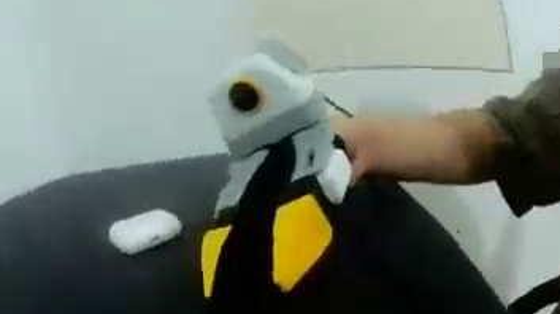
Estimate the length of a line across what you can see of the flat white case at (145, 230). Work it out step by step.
Real size ≈ 5.8 cm
Edge pixels: (111, 242), (177, 220)
Apparent size = sqrt((177 - 111)^2 + (242 - 220)^2) = 70 px
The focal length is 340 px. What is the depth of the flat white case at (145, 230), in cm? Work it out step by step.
Depth = focal length * real size / apparent size = 340 * 5.8 / 70 = 28.2 cm
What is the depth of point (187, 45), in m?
0.62
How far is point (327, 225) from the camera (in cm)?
16.7
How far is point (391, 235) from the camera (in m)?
0.23
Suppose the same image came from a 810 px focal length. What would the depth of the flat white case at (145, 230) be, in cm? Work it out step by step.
Depth = focal length * real size / apparent size = 810 * 5.8 / 70 = 67.1 cm
